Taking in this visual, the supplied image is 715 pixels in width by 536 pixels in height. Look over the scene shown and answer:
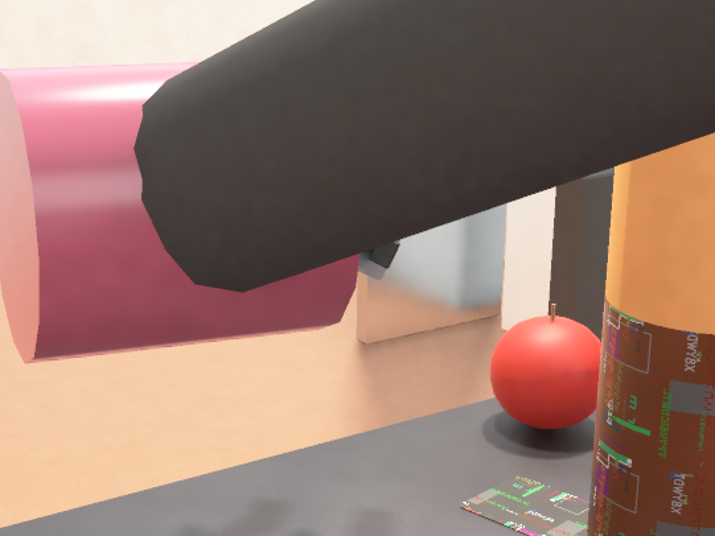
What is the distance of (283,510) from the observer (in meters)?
0.750

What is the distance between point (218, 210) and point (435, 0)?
0.349 ft

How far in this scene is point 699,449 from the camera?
1.898 ft

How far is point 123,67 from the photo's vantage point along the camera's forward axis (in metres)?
0.481

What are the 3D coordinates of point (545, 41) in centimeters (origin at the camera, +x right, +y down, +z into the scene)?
(4.4, -5.3, 33.1)

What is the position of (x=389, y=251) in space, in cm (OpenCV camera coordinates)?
(1.5, -0.8, 67.9)

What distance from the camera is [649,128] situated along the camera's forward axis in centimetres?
33.7

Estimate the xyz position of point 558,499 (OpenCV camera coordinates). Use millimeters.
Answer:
(109, 126, 765)

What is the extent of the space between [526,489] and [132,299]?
0.381 m

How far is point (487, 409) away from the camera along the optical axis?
88.8 cm

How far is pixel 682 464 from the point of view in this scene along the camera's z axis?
58.2 cm

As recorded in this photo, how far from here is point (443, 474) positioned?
2.611ft

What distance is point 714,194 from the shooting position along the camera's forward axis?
1.799 feet

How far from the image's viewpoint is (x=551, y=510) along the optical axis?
0.753m
